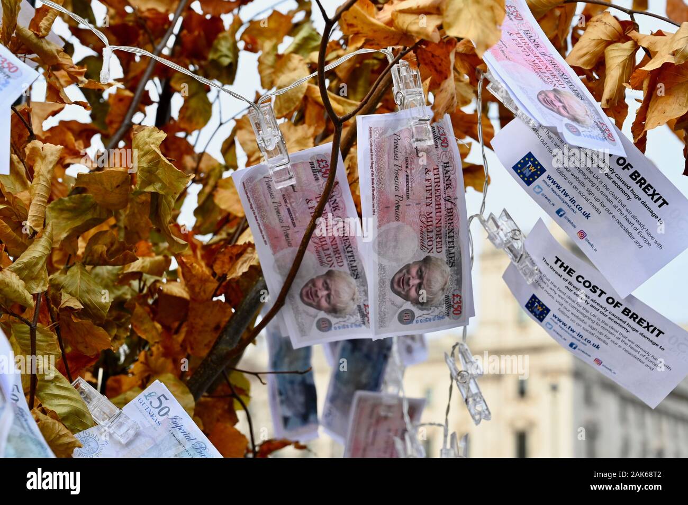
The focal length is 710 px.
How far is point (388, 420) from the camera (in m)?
1.044
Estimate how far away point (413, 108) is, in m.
0.533
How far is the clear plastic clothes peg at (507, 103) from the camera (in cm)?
49.1
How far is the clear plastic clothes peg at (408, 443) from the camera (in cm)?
92.4
